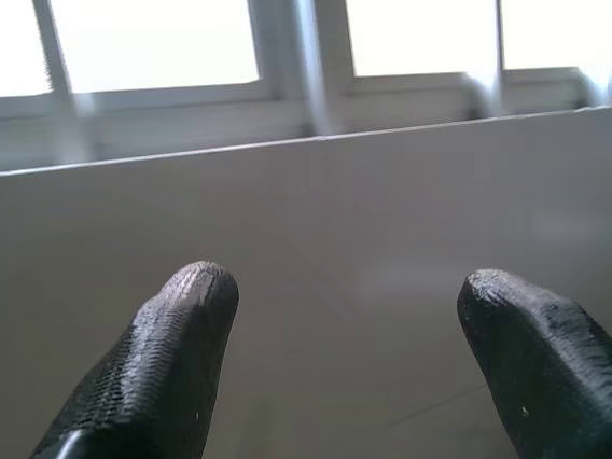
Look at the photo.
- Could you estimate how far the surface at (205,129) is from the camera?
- The surface at (205,129) sits about 36.6 centimetres away.
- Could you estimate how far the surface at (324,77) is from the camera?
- The surface at (324,77) sits about 39.7 centimetres away.
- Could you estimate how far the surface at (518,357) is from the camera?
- The surface at (518,357) sits about 7.4 centimetres away.
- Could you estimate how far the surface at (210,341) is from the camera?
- The surface at (210,341) sits about 8.2 centimetres away.
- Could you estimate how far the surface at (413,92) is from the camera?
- The surface at (413,92) sits about 42.9 centimetres away.
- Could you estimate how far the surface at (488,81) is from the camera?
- The surface at (488,81) sits about 46.3 centimetres away.
